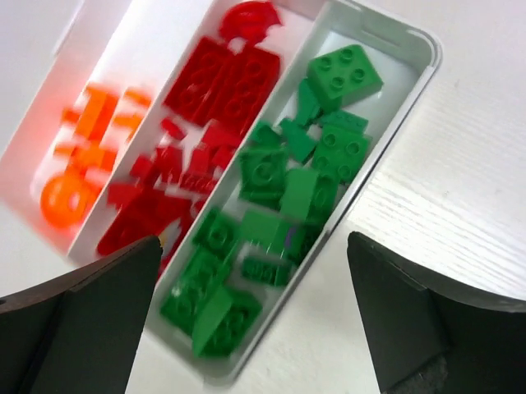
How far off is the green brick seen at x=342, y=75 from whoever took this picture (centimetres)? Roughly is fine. 21 cm.
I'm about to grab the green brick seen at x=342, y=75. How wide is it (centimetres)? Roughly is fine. 4 cm.
